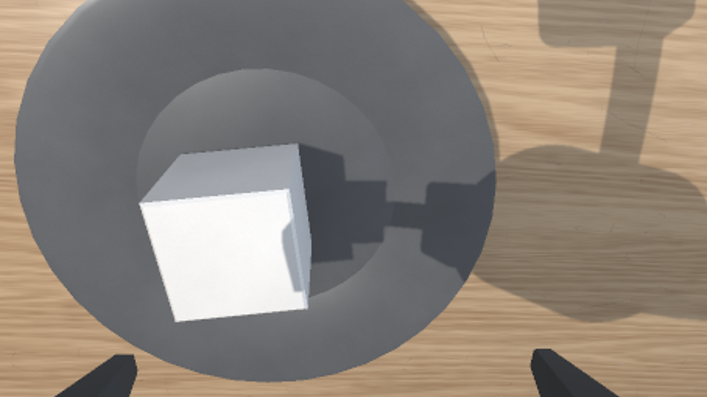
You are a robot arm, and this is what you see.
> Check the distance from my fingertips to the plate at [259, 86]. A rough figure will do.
The plate is 149 mm away.
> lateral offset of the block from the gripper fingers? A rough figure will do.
Should be 44 mm left.
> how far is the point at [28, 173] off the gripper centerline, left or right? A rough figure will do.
That's 147 mm left.
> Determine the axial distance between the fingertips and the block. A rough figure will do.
Approx. 80 mm.
